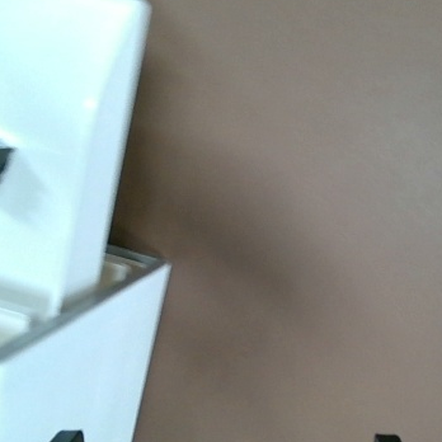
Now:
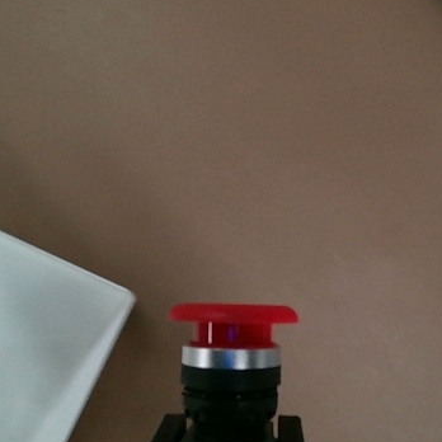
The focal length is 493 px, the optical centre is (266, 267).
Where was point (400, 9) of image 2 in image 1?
out of view
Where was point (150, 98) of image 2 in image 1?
out of view
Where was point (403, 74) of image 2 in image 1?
out of view
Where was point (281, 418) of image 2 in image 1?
on the gripper
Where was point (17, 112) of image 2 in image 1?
out of view
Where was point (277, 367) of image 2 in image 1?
moved
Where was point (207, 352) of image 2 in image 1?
moved
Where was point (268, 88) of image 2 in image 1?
out of view
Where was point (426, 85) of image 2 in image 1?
out of view
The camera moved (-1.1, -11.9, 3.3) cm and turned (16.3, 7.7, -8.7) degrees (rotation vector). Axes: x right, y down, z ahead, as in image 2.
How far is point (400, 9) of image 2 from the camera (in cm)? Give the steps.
Match in image 1: out of view, so can't triangulate
Depth ≈ 46.8 cm
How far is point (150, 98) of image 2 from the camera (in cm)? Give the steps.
Match in image 1: out of view, so can't triangulate
Depth ≈ 46.0 cm
